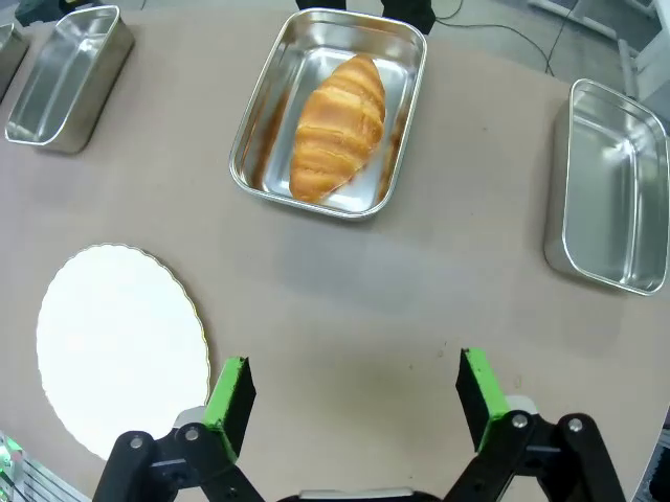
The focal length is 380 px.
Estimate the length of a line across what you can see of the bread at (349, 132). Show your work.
Actual span ≈ 7.0 cm
Opposite edges: (300, 119), (380, 141)
Span in pixels = sqrt((380 - 300)^2 + (141 - 119)^2) = 83 px
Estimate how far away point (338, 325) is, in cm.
31.3
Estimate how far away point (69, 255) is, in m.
0.341
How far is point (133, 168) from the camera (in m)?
0.345
